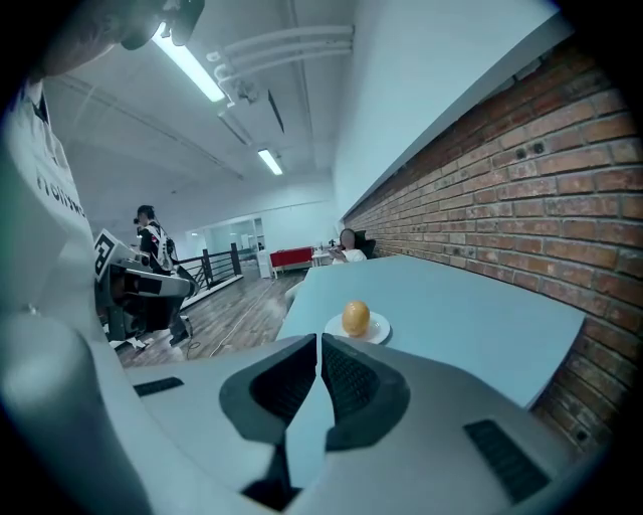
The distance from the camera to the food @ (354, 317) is 0.30m.
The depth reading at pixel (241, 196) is 4.34m.
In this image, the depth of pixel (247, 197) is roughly 4.36m.
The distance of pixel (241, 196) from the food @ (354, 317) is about 5.25m.
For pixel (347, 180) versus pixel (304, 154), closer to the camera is pixel (347, 180).
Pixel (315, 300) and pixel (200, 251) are 6.03m apart.
